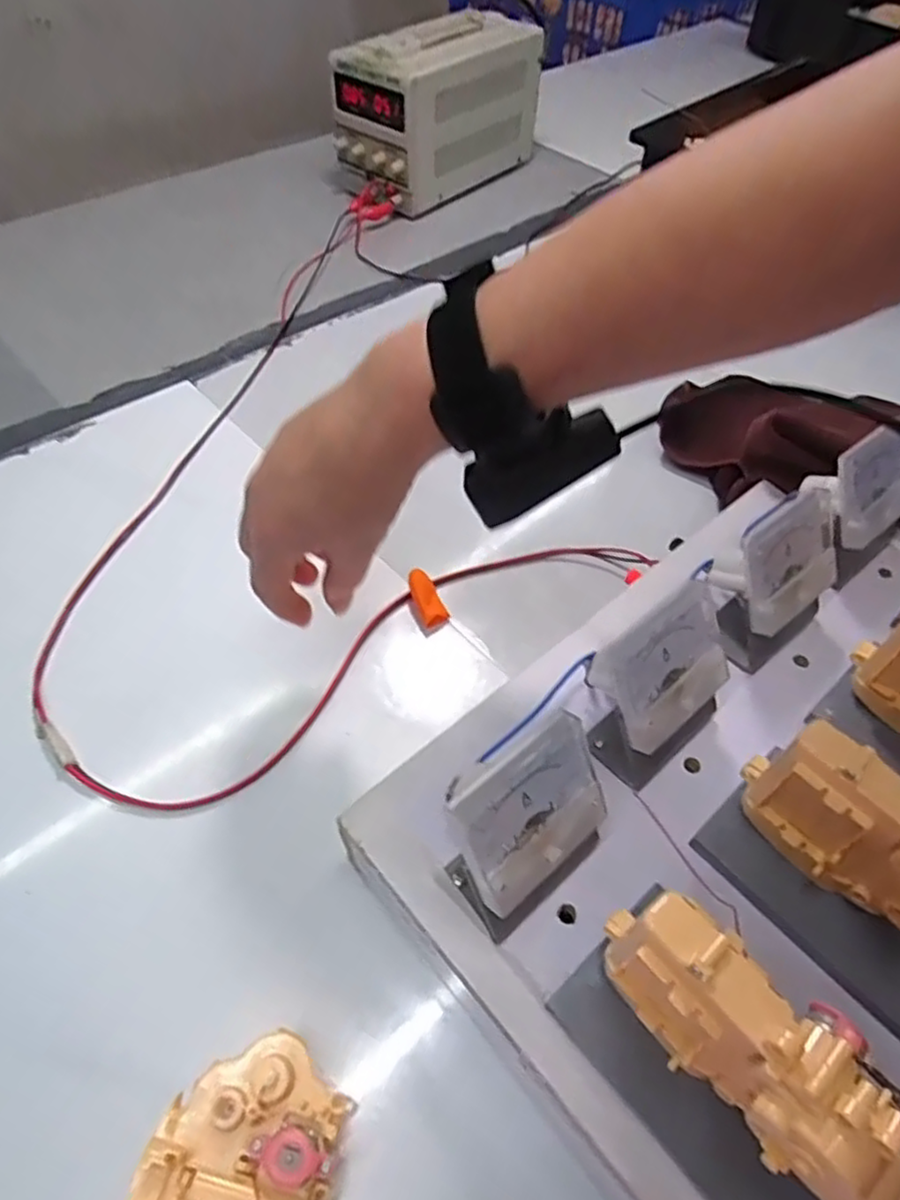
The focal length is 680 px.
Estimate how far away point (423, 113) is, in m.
0.819
